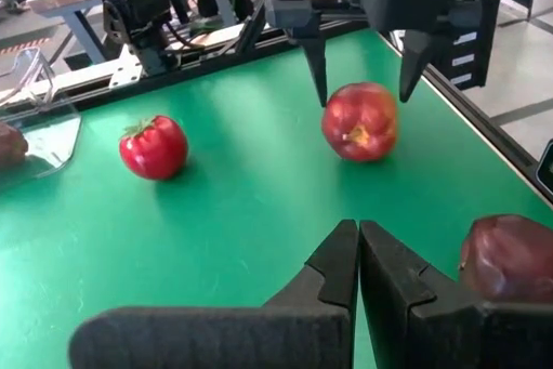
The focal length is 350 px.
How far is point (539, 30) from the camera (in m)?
2.235
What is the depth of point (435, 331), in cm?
4.9
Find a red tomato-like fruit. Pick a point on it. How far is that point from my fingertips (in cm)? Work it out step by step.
Where the fingertips would meet: pixel (360, 238), depth ≈ 11.0 cm
Red tomato-like fruit: pixel (154, 146), depth ≈ 36.3 cm
Forward = object depth - fingertip depth = 36.3 - 11.0 = 25.3 cm
Right of the fingertips ≈ -19.1 cm
Down from the fingertips ≈ -5.1 cm
Straight-line distance = √(forward² + right² + down²) = √(25.3² + (-19.1)² + (-5.1)²) = 32.1 cm
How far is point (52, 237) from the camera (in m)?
0.366
